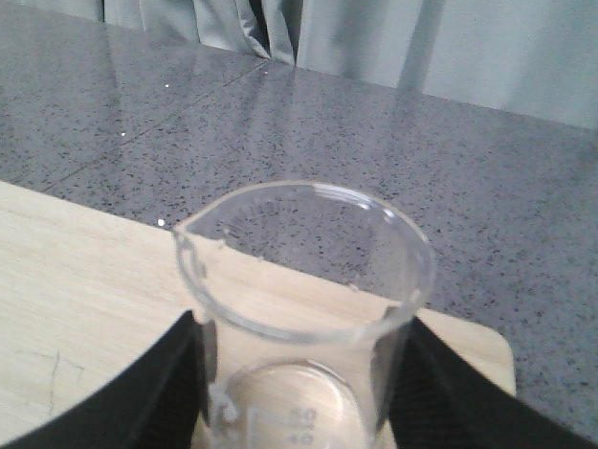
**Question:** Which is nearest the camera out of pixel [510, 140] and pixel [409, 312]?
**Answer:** Pixel [409, 312] sits closer.

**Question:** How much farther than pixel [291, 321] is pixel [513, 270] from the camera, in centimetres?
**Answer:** 11.8 cm more distance.

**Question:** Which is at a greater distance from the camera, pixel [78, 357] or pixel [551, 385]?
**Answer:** I think pixel [551, 385].

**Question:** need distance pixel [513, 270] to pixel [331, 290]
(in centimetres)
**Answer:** They're about 14.4 cm apart.

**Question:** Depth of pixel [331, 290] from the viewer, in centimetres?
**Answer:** The camera is 11.5 cm from pixel [331, 290].

